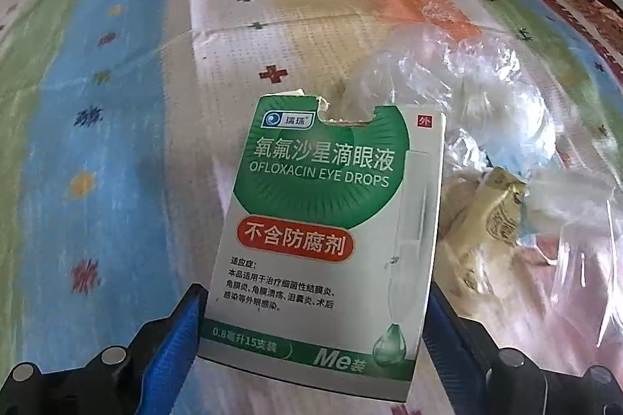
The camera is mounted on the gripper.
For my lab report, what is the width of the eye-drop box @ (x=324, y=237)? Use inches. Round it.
approx. 3 inches

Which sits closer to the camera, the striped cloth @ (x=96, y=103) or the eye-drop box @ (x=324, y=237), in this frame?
the eye-drop box

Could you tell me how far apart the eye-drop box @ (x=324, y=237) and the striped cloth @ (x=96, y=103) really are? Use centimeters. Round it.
approx. 22 centimeters

